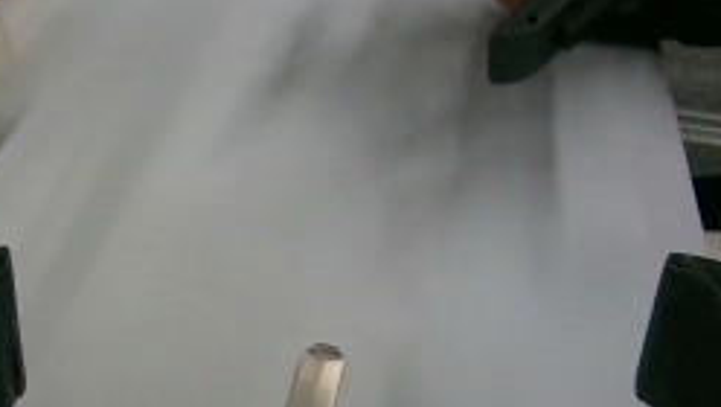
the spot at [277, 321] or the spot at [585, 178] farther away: spot at [585, 178]
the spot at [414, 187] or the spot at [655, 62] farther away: spot at [655, 62]
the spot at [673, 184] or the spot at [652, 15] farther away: spot at [652, 15]
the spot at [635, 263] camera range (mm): 231
